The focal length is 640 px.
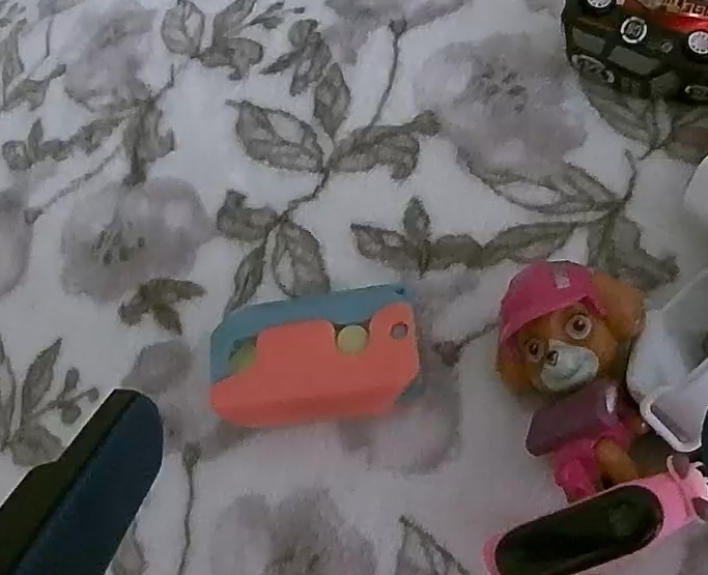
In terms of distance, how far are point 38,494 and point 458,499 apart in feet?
0.470

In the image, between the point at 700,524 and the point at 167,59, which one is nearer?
the point at 700,524

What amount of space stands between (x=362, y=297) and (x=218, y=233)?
76 mm

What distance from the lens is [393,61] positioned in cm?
26.2

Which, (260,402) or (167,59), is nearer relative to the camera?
(260,402)

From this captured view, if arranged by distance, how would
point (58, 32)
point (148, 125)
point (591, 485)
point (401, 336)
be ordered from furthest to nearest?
point (58, 32) > point (148, 125) > point (401, 336) > point (591, 485)

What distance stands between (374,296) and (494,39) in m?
0.130

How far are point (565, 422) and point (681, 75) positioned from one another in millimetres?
137

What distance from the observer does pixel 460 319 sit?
0.707ft

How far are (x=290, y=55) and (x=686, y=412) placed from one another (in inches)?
8.75

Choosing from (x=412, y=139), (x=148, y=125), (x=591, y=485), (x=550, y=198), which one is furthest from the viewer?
(x=148, y=125)

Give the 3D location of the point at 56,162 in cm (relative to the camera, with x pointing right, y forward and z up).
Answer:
(-15.0, 28.9, 5.8)

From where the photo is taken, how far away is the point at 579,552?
0.463 feet

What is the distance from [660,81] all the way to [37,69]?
12.73 inches

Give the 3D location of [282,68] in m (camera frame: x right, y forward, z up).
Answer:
(-0.034, 0.275, 0.098)

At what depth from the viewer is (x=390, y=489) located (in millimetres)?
201

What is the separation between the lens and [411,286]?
0.736 feet

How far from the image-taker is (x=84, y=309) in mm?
254

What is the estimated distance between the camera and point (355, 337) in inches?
7.96

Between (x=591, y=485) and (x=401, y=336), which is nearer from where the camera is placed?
(x=591, y=485)

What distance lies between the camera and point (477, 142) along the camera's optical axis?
0.238 m

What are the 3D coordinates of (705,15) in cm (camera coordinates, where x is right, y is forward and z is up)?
(13.8, 20.7, 10.6)

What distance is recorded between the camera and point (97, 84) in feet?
0.987
